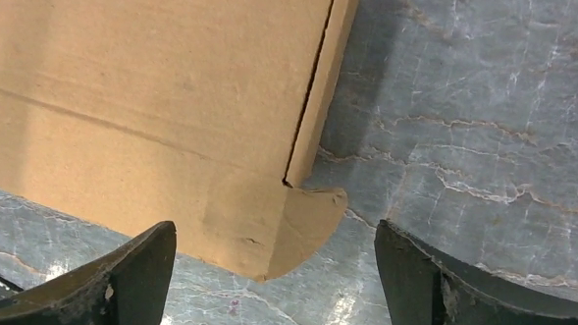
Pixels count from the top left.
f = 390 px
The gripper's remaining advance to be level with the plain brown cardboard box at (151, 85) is 5.3 centimeters.
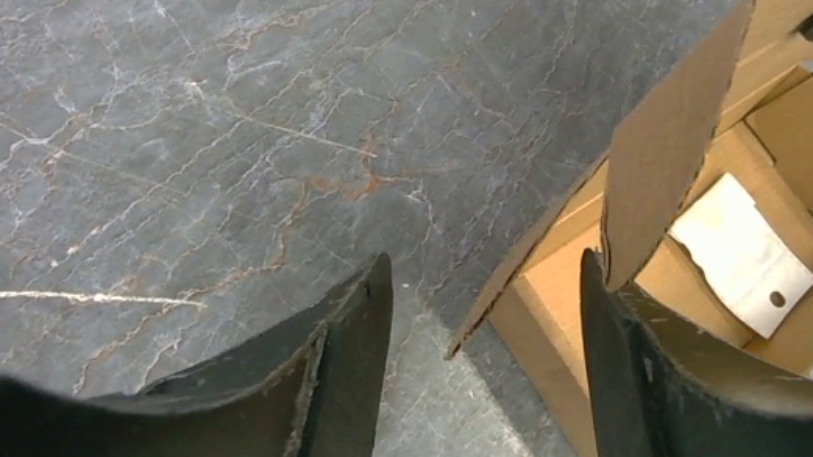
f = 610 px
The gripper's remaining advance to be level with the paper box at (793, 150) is 13.0 centimeters.
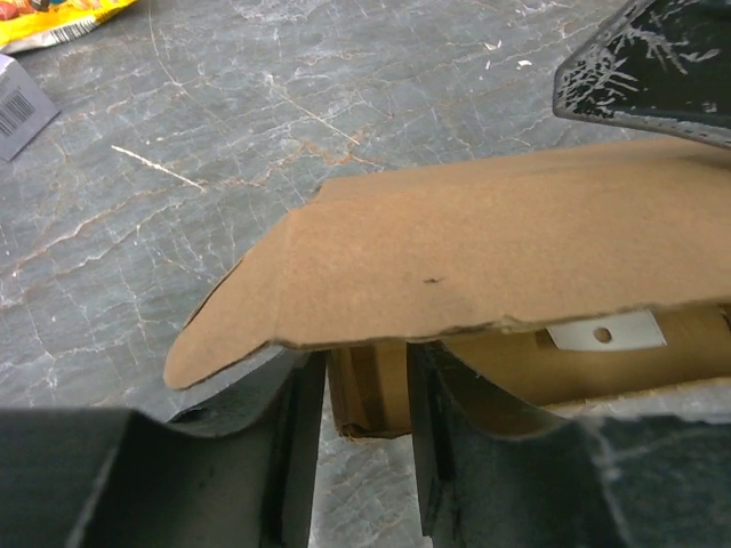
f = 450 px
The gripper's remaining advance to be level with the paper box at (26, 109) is 15.6 centimeters.
